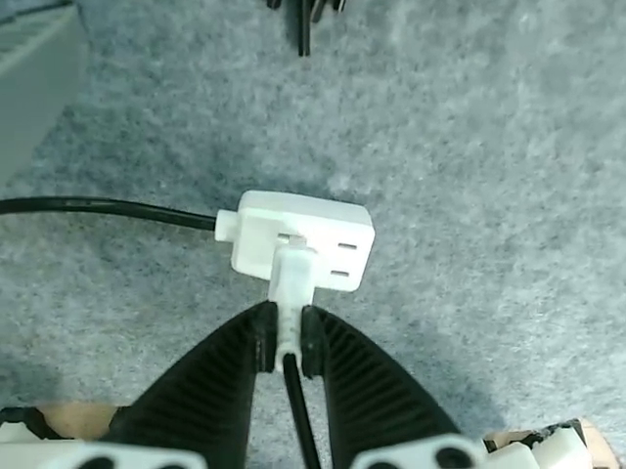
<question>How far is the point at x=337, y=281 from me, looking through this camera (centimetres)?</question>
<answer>16.2 centimetres</answer>
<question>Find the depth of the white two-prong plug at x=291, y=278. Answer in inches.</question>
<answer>5.1 inches</answer>
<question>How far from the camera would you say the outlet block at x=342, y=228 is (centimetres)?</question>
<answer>15.0 centimetres</answer>
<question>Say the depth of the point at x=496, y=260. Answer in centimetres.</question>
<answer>18.6 centimetres</answer>
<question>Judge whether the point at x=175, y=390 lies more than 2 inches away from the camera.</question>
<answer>yes</answer>
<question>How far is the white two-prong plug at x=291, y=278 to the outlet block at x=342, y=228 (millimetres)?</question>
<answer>30 millimetres</answer>
